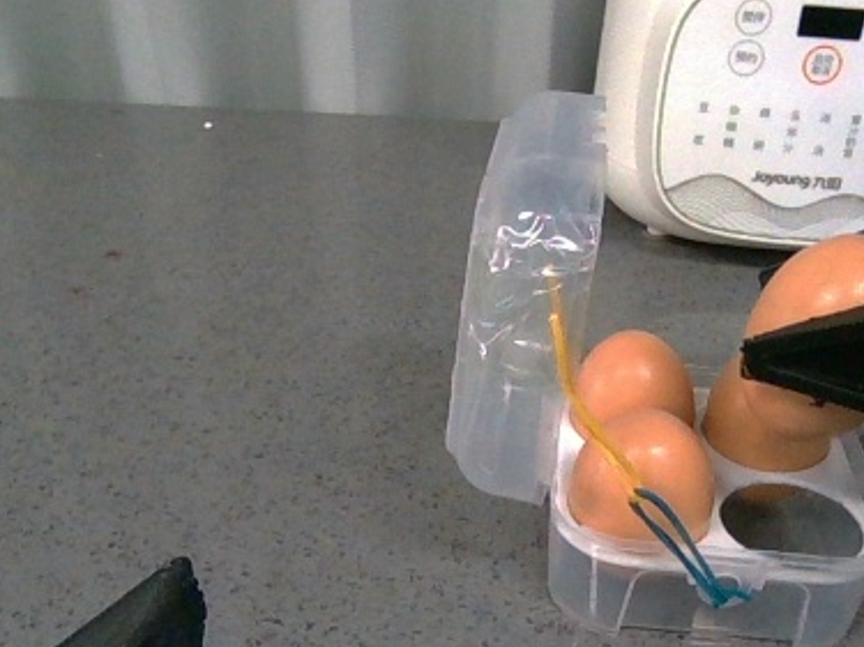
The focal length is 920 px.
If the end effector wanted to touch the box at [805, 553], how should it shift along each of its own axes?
0.083 m to the right, then 0.106 m down, then 0.135 m forward
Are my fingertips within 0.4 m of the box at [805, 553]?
yep
